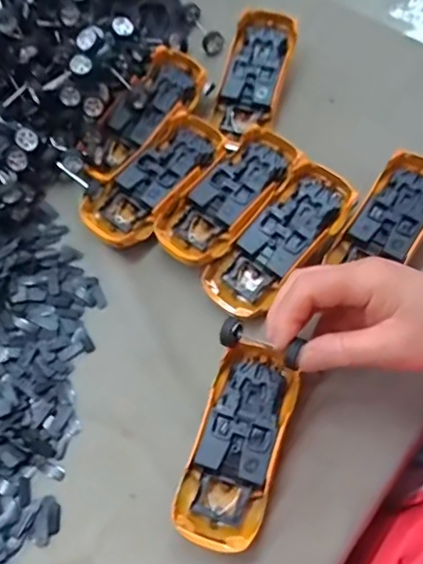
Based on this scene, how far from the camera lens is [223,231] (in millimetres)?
418

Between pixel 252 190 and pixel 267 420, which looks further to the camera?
pixel 252 190

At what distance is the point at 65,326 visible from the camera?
0.403 metres

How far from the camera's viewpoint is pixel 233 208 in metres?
0.419

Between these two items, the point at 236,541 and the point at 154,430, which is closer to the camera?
the point at 236,541

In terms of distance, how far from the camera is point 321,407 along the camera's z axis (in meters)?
0.370

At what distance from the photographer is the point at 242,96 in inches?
19.09

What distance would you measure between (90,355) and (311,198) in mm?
202

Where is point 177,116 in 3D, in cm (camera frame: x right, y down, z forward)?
(-2.8, -13.5, 46.0)

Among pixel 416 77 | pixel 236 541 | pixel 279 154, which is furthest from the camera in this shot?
pixel 416 77

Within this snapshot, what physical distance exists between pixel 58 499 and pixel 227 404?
0.420 ft

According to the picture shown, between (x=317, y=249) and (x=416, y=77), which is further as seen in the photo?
(x=416, y=77)

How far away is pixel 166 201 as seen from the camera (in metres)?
0.423

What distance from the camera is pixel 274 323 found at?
0.332 m

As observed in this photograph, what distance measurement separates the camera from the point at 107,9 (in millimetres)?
539

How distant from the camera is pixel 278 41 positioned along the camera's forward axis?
50.0cm

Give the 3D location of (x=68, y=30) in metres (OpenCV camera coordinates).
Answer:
(-0.124, -0.216, 0.489)

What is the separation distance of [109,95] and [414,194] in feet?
0.860

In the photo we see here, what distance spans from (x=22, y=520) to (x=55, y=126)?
1.024ft

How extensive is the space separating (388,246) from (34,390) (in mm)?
274

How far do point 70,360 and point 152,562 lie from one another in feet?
0.494

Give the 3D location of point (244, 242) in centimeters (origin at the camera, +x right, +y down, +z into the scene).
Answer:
(2.4, -2.9, 41.0)

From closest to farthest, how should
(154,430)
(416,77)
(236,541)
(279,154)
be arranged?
(236,541), (154,430), (279,154), (416,77)
